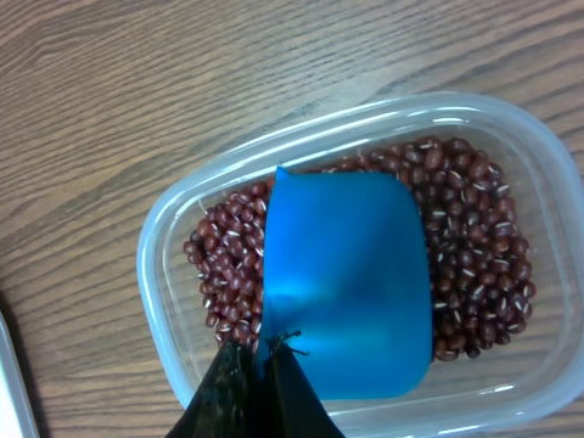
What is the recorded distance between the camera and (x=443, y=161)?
157 mm

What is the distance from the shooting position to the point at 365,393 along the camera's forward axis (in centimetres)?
11.8

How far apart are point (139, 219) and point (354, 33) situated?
157mm

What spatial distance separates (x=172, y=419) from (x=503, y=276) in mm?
206

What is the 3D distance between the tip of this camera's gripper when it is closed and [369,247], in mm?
45

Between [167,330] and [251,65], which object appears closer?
[167,330]

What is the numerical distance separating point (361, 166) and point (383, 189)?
3.3 centimetres

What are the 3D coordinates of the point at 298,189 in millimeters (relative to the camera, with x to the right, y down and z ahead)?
(2, -10, 130)

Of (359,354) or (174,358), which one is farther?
(174,358)

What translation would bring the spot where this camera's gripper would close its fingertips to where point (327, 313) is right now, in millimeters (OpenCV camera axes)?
(16, -8, 16)

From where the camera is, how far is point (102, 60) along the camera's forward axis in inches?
8.80

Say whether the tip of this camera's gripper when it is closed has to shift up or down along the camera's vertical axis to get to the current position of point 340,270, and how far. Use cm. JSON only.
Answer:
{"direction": "up", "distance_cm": 2.0}

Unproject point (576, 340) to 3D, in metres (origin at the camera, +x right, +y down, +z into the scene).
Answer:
(0.092, 0.039, 0.133)

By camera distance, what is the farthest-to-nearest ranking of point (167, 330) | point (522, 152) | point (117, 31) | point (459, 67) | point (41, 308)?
point (41, 308), point (117, 31), point (459, 67), point (167, 330), point (522, 152)

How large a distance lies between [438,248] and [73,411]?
0.255 m

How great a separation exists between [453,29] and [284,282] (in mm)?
156

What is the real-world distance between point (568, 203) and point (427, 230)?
0.155 feet

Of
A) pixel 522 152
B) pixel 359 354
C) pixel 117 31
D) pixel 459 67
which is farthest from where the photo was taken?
pixel 117 31

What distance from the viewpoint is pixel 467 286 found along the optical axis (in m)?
0.159

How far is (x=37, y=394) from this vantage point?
10.20 inches

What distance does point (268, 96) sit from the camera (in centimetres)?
21.0

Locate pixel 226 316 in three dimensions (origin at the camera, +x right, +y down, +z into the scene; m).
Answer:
(-0.029, 0.043, 0.173)

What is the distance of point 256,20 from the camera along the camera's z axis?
206mm

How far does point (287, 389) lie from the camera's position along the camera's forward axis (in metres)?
0.067

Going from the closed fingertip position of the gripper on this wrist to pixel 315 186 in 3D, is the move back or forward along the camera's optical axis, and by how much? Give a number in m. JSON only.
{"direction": "forward", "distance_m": 0.037}

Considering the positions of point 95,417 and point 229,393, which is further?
point 95,417

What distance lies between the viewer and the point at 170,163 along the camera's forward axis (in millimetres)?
224
